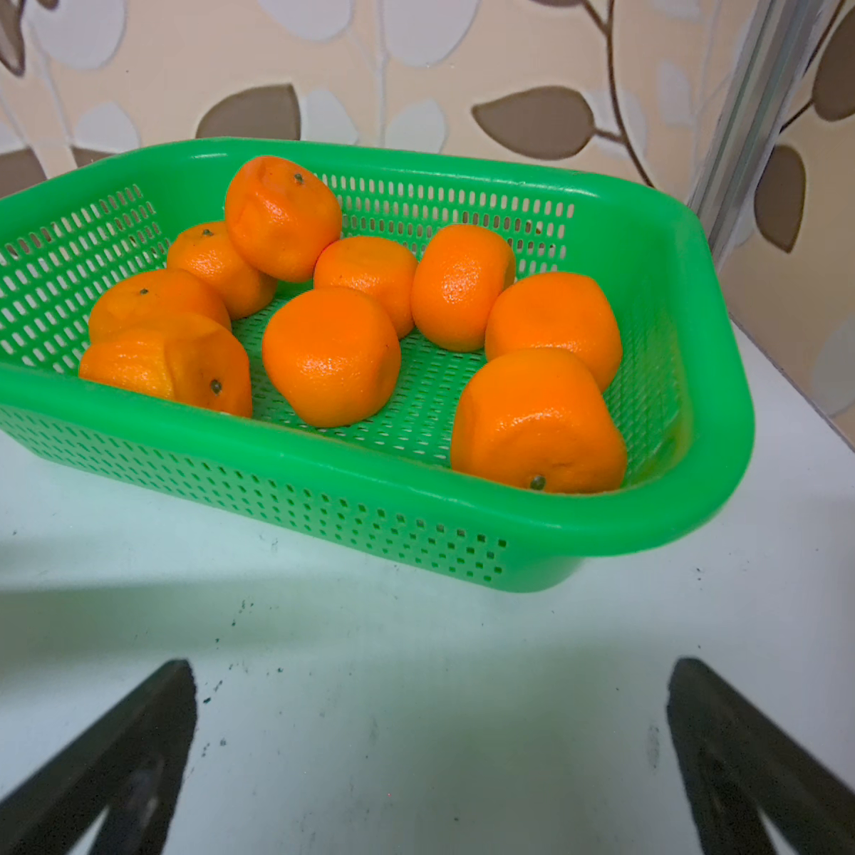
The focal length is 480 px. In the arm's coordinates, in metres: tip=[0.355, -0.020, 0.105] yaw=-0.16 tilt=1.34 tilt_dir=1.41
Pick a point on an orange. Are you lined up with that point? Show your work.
Orange: pixel (536, 434)
Going straight down, the gripper lands at: (429, 826)
Gap right in the picture ≈ 0.042 m
Gap up in the picture ≈ 0.098 m
Picture right, in the arm's axes = (cos(yaw), sin(yaw)) = (cos(-0.16), sin(-0.16)) = (0.987, -0.159)
Picture up, in the arm's axes = (-sin(yaw), cos(yaw)) = (0.159, 0.987)
Move = gap right × picture right + gap up × picture up = 0.042 × (0.987, -0.159) + 0.098 × (0.159, 0.987) = (0.057, 0.090) m
Target = tip + move = (0.355, -0.020) + (0.057, 0.090) = (0.412, 0.070) m
Distance to move = √(0.057² + 0.090²) = 0.107 m
Lined up (within 0.02 m)? 0.107 ≥ 0.02, so no
